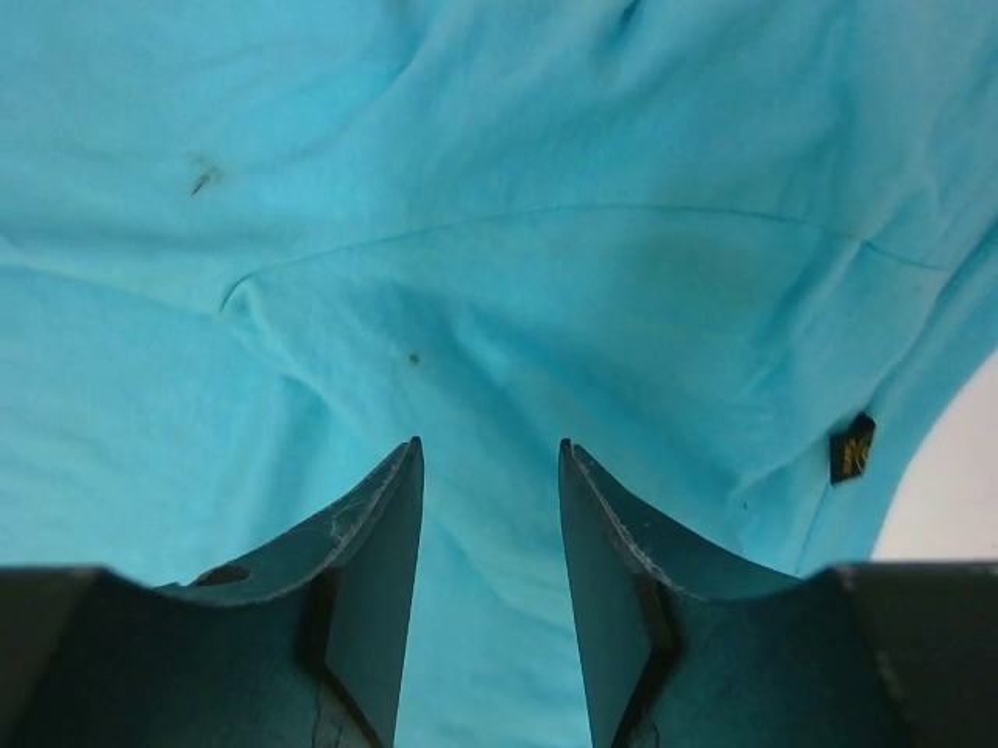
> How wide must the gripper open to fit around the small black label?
1.1 centimetres
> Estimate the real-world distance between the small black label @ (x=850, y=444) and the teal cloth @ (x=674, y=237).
8.0 centimetres
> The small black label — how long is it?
2.0 centimetres
